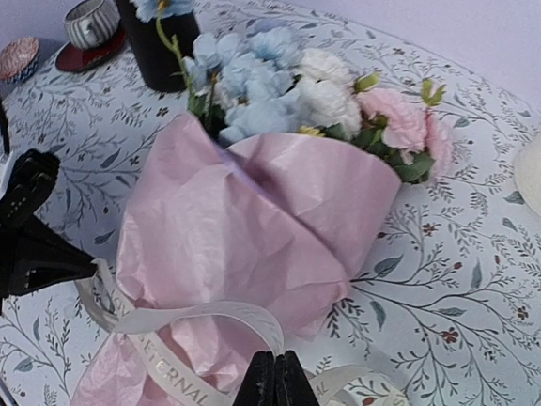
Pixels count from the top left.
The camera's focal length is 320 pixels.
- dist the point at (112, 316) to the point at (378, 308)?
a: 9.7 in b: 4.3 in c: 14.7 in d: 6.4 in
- a
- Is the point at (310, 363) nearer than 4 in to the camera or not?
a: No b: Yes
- a
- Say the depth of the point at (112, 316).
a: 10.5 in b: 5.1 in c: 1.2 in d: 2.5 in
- a
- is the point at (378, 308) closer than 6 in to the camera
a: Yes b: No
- b
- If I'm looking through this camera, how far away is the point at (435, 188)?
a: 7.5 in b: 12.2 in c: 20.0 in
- b
